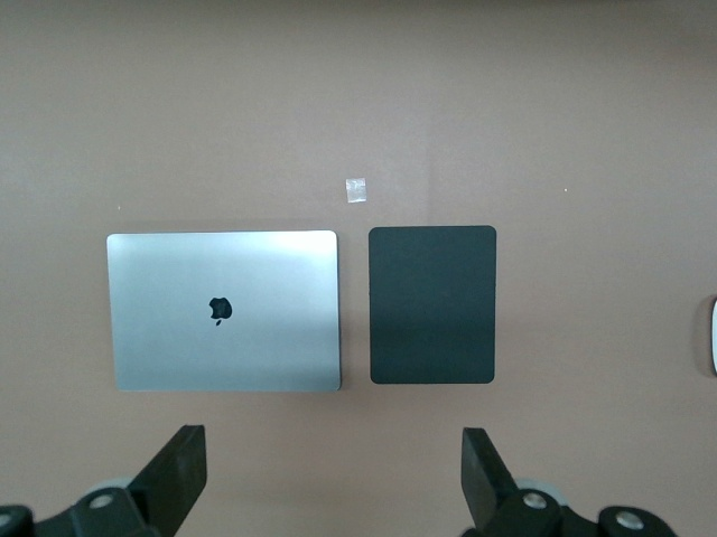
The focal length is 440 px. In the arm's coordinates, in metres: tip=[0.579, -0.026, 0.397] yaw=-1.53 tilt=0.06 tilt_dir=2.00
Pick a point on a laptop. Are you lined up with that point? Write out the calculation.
Laptop: at (223, 311)
Where the gripper would land: (370, 286)
Offset right in the picture ≈ -0.192 m
Offset up in the picture ≈ -0.028 m
Picture right, in the arm's axes = (cos(yaw), sin(yaw)) = (cos(-1.53), sin(-1.53)) = (0.041, -0.999)
Picture up, in the arm's axes = (-sin(yaw), cos(yaw)) = (0.999, 0.041)
Move = offset right × picture right + offset up × picture up = -0.192 × (0.041, -0.999) + (-0.028) × (0.999, 0.041) = (-0.036, 0.191) m
Goal = tip + move = (0.579, -0.026) + (-0.036, 0.191) = (0.543, 0.165) m
Length of the move = √((-0.036)² + 0.191²) = 0.194 m
Lined up (within 0.02 m)? 0.194 ≥ 0.02, so no
